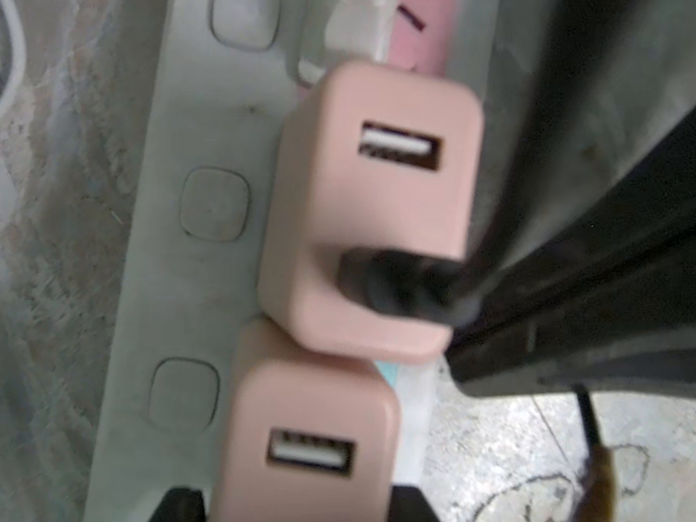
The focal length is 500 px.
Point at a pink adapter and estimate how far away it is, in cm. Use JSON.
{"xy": [379, 154], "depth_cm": 7.4}
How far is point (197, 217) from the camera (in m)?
0.114
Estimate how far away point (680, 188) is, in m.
0.076
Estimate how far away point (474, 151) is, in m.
0.074
